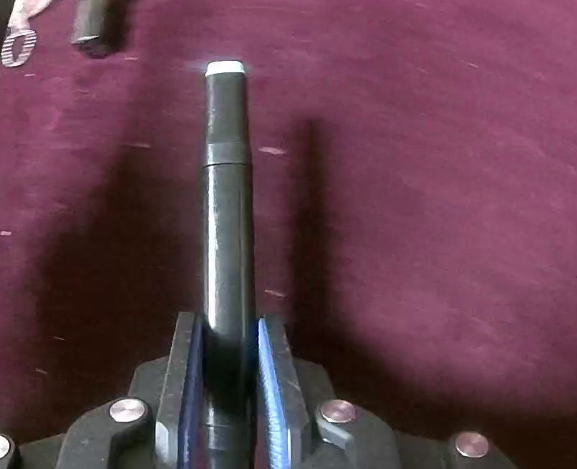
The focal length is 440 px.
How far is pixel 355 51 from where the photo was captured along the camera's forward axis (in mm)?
171

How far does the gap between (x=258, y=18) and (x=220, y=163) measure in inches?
3.91

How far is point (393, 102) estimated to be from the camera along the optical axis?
163mm

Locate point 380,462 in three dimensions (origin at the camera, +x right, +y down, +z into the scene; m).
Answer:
(0.016, 0.038, 0.065)

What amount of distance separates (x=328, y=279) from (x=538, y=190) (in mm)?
85

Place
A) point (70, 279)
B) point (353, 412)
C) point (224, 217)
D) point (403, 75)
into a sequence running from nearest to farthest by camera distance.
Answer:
point (353, 412) → point (224, 217) → point (403, 75) → point (70, 279)

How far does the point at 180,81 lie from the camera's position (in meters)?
0.193

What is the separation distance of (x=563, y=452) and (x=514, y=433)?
2.3cm

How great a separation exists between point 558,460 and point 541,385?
31 millimetres

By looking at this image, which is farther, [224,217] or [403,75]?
[403,75]

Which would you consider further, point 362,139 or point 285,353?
point 362,139

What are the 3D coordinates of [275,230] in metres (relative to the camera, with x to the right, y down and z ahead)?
(-0.005, -0.001, 0.167)

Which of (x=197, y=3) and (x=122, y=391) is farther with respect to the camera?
(x=197, y=3)

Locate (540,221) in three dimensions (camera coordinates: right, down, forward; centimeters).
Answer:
(9.1, -0.3, 14.0)

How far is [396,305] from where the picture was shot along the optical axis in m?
0.150

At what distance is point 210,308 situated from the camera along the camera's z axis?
0.119 m

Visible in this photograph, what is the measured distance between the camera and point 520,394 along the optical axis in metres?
0.132

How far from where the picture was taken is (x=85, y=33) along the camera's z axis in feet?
0.648

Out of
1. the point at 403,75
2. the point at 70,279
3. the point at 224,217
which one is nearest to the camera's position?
the point at 224,217

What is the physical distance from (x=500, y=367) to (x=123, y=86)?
8.20 inches

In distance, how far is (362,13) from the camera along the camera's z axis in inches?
6.82

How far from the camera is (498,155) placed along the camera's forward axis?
0.148m

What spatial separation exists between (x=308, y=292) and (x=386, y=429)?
8.8 centimetres
